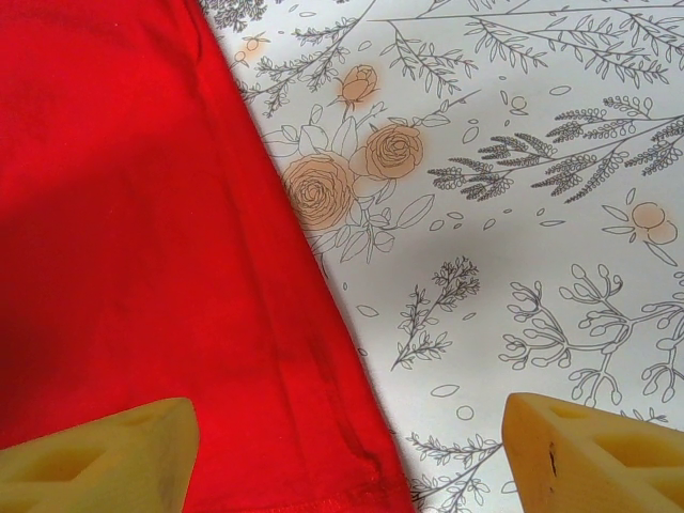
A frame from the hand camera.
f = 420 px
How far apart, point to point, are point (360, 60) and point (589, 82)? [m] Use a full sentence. Going straight from point (360, 60) to point (589, 82) covers 0.101 meters.
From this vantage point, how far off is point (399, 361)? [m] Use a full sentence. Relative to the camera, point (399, 361) sits at a depth of 0.175 meters.
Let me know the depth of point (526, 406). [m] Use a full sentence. The estimated depth of point (526, 406) from the camera is 0.082 meters.
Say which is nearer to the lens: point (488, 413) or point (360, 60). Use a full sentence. Of the two, point (488, 413) and point (360, 60), the one nearest the camera is point (488, 413).
